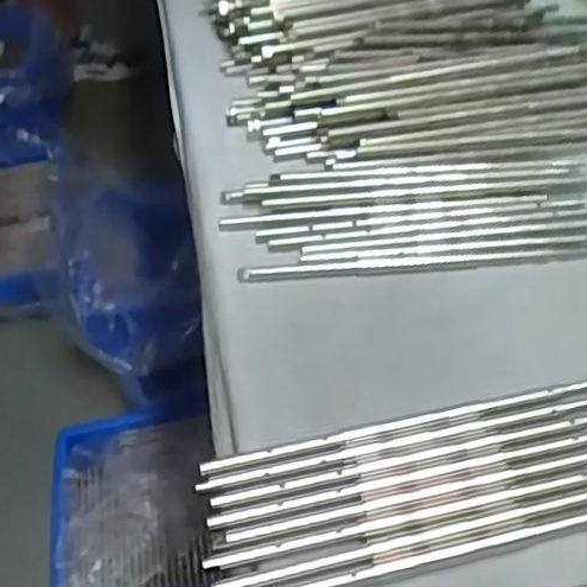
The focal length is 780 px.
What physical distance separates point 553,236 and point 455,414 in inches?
5.90

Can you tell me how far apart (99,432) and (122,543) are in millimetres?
191

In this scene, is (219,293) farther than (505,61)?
No

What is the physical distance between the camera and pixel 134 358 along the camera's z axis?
1.164 m

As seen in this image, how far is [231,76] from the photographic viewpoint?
62.1 centimetres

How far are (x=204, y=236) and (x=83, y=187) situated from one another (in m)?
0.844

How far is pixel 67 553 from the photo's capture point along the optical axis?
103.3 centimetres

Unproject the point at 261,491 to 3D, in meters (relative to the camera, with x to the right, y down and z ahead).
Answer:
(-0.015, 0.096, 0.377)

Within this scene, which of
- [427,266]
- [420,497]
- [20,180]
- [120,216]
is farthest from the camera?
[20,180]

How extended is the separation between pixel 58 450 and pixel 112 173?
45.2cm

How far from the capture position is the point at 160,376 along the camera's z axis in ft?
3.814

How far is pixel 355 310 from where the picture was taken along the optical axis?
463 millimetres

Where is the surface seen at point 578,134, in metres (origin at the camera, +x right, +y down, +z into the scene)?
(0.195, -0.109, 0.529)

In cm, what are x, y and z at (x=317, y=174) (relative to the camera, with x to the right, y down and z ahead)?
(1.6, -8.0, 52.4)

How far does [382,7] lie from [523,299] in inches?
10.56

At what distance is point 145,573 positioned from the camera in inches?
39.65

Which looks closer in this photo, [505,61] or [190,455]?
[505,61]

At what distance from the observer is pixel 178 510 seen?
41.78 inches

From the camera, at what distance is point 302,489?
376 mm

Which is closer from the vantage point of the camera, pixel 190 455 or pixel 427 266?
pixel 427 266

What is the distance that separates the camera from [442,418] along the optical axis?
0.393 metres

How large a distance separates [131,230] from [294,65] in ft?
2.470

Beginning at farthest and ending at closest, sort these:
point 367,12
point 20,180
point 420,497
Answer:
point 20,180 → point 367,12 → point 420,497
